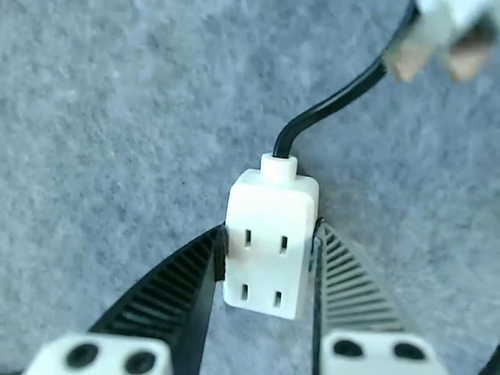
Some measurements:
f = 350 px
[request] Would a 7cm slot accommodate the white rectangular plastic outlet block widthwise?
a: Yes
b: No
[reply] a
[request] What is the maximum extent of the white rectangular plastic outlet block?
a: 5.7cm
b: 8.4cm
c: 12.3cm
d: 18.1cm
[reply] a
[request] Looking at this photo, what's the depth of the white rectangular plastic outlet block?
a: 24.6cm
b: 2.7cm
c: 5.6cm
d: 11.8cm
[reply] d
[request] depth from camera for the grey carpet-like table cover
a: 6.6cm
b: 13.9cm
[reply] b
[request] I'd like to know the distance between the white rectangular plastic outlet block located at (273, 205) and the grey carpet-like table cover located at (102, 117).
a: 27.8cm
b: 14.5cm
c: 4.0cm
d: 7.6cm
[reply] d
